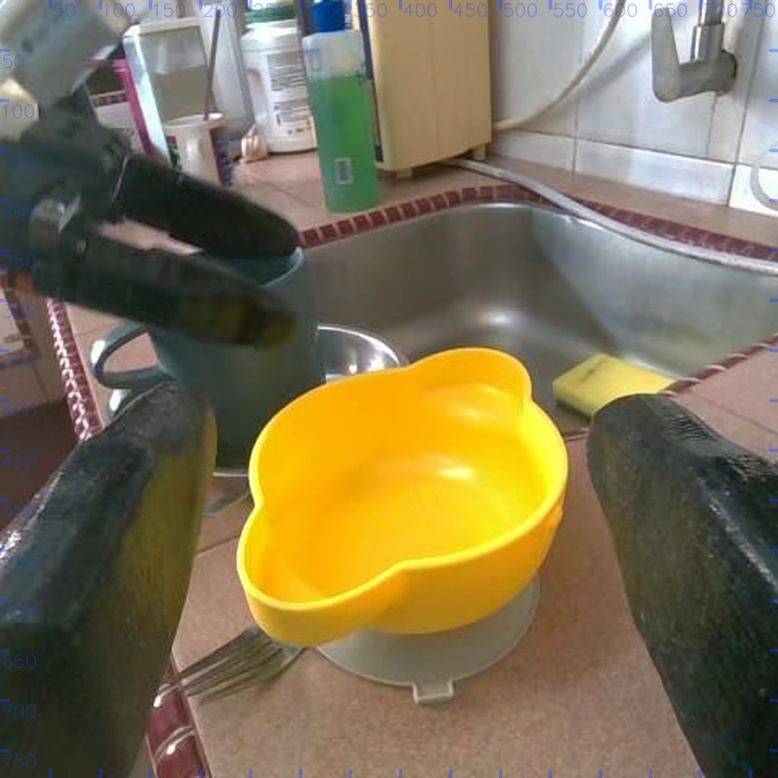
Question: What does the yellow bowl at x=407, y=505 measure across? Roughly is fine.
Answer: 11 cm

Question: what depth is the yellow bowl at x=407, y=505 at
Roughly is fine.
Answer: 26 cm

